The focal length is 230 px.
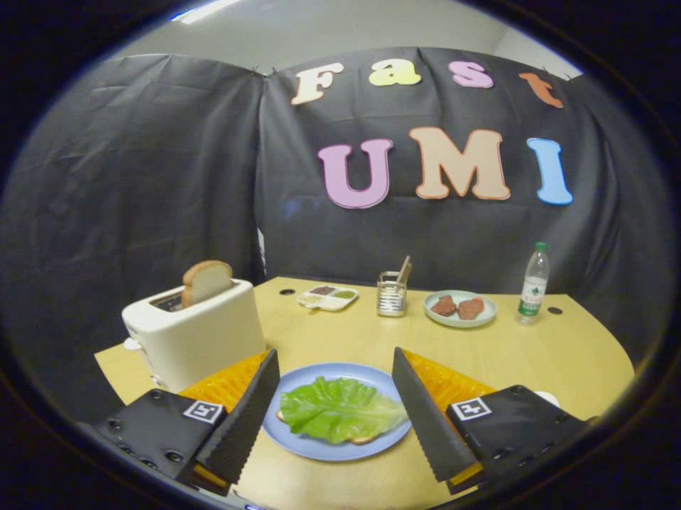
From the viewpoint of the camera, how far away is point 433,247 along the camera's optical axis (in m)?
0.839

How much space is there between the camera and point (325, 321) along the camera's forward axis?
1.867 ft

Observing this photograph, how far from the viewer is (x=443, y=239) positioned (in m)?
0.818

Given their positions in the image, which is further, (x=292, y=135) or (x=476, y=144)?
(x=292, y=135)

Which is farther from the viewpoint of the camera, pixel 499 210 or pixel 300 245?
pixel 300 245

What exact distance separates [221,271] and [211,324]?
0.315 ft

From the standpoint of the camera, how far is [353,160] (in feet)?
2.942

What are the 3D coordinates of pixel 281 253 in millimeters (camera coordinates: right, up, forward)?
(-279, 7, 1072)

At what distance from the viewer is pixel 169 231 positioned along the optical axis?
70.1cm

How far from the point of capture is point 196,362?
0.233m

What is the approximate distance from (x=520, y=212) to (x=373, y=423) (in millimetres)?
902

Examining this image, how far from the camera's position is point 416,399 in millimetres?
86

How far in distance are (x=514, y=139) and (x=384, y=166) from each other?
58.7 cm

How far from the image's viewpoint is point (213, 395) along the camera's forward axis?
0.075 metres

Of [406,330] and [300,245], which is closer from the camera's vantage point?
[406,330]

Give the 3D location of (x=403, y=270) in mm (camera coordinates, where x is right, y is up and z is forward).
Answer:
(174, -47, 626)

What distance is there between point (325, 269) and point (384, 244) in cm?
29.0

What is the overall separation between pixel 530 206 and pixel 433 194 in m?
0.409

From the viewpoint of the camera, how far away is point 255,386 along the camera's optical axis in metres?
0.089

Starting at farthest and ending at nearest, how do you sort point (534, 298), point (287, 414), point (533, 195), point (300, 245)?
1. point (300, 245)
2. point (533, 195)
3. point (534, 298)
4. point (287, 414)

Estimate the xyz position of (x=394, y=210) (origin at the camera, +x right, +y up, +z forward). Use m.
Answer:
(0.210, 0.198, 0.871)

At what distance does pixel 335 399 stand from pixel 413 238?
0.739 meters

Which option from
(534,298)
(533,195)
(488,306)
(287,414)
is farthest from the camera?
(533,195)
